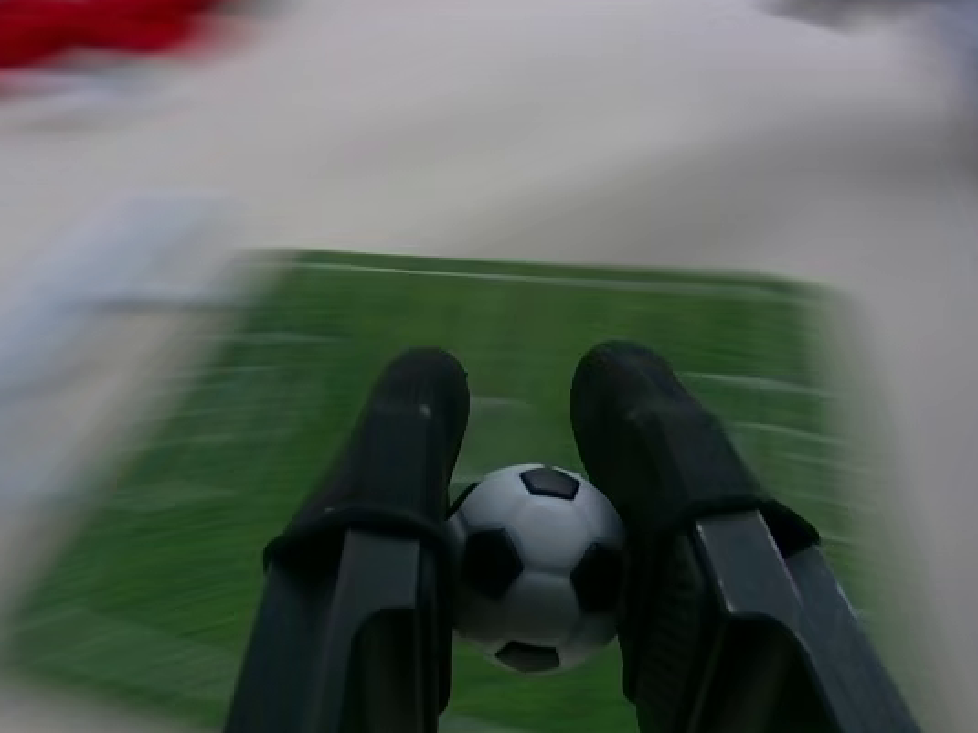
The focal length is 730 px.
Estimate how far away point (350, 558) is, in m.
0.06
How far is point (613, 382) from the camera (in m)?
0.09
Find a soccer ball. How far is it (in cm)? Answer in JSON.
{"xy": [538, 567], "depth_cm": 7.4}
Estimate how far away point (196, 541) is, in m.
0.21
